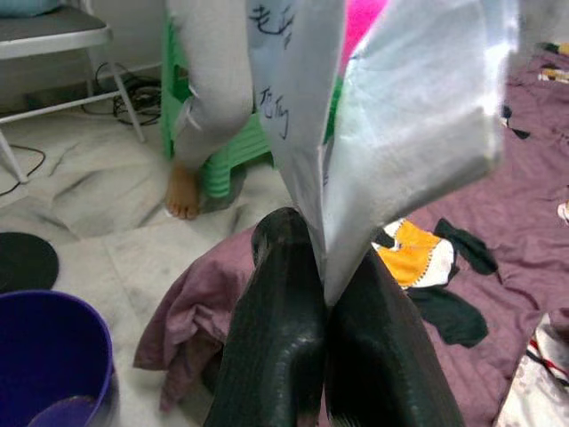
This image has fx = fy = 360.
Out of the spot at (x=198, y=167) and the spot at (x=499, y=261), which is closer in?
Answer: the spot at (x=499, y=261)
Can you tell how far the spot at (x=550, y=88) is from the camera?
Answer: 99.7 centimeters
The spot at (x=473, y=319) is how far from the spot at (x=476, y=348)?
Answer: 3.8 centimeters
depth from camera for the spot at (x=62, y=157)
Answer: 119.3 centimeters
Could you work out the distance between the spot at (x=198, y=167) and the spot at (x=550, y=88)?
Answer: 100.2 centimeters
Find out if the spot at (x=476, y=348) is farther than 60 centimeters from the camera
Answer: no
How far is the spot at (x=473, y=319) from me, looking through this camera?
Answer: 42.6 centimeters
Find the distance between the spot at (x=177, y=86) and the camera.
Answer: 109.2 centimeters
